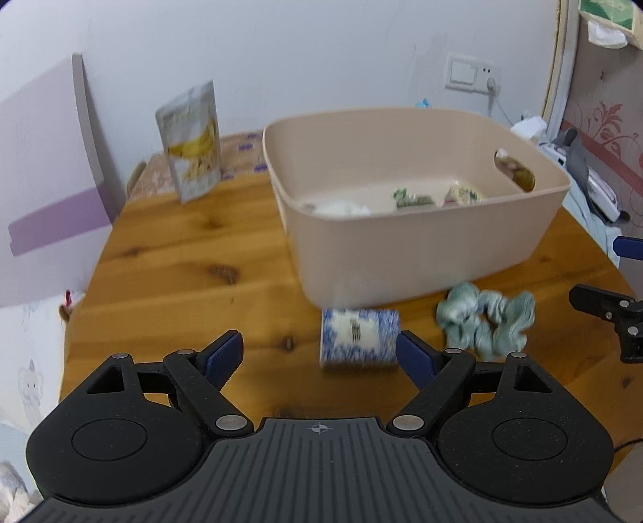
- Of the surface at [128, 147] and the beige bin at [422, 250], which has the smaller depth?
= beige bin at [422, 250]
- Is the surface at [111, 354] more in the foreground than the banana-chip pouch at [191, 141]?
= yes
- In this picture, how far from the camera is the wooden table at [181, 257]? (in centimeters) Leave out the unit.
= 32.4
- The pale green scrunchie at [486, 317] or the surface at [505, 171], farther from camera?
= surface at [505, 171]
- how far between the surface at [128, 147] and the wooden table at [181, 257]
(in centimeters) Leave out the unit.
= 41.2
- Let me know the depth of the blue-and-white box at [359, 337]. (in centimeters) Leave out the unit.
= 22.5
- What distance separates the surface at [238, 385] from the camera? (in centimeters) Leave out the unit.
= 22.0
